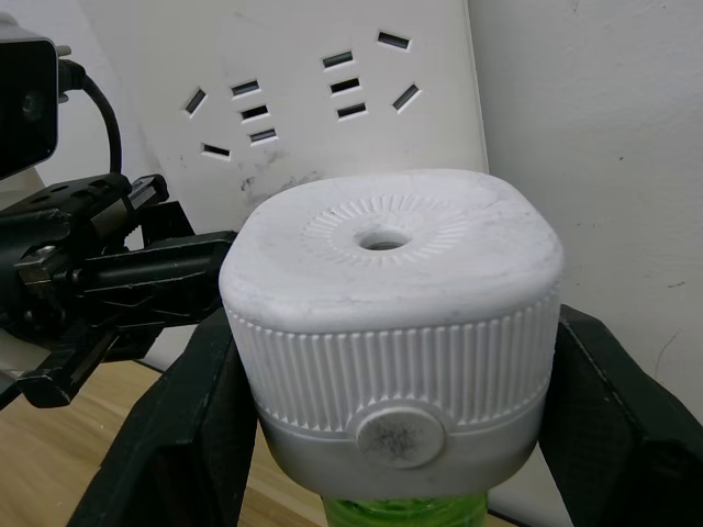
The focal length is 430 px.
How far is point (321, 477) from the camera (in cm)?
7.1
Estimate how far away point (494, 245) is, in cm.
6.6
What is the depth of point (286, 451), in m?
0.072
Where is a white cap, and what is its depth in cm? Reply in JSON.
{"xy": [391, 299], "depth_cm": 5.7}
